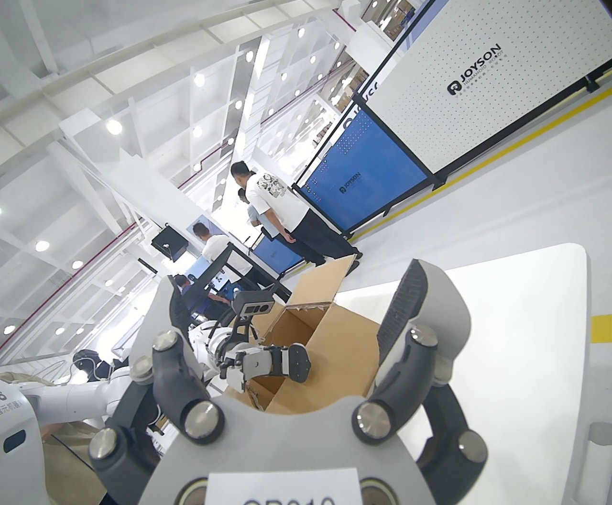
Tell me which of point (101,156) and point (465,444) sits nearer to the lens.
point (465,444)
Tell me how far into the scene point (161,67) sits, measured from the camera. I need it in m. Just the number.
4.16
depth from camera for point (213,195)
I need it in m. Just the number.
6.14
Estimate the distance that separates point (161,67) and point (213,195). I need it in m. Just the number.
2.88
Let me know the depth of point (465,181). I need it in m. Just the number.
1.90
